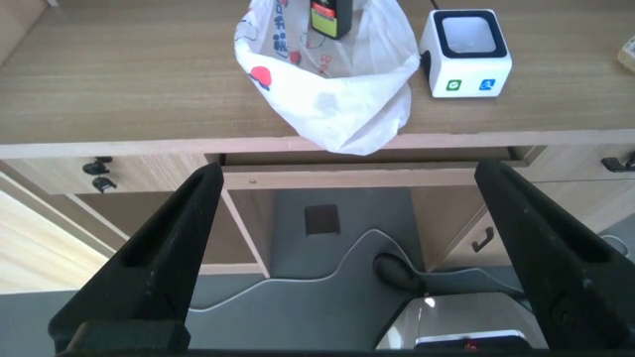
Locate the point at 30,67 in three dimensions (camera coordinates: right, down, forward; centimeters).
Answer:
(-43.8, -18.0, 49.1)

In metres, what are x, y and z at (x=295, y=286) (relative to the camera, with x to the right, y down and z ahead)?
(-0.070, 0.312, 1.012)

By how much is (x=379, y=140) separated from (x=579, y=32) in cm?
44.3

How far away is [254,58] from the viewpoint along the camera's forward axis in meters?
0.342

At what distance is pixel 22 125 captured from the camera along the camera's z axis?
429mm

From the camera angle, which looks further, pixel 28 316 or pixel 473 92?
pixel 28 316

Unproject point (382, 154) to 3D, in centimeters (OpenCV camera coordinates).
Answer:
(10.2, -4.9, 51.2)

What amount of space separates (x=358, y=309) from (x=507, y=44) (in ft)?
2.539

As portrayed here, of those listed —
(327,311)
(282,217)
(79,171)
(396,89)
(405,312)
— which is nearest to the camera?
(396,89)

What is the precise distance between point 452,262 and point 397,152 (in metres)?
0.578

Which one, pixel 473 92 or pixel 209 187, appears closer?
pixel 209 187

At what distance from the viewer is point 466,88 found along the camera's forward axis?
0.436m

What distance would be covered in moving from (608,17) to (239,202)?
74.8cm

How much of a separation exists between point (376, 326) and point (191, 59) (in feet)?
2.752

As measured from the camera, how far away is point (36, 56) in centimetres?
50.7

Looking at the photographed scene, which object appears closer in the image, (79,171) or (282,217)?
(79,171)

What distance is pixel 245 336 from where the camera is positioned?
938 millimetres

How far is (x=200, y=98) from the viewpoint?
0.452 meters

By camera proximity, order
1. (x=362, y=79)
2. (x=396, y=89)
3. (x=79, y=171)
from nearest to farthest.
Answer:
(x=362, y=79)
(x=396, y=89)
(x=79, y=171)

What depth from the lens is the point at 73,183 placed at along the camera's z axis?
0.511 m

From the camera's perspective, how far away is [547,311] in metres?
0.091

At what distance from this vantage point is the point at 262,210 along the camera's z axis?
0.909 metres

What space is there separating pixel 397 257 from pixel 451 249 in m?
0.245
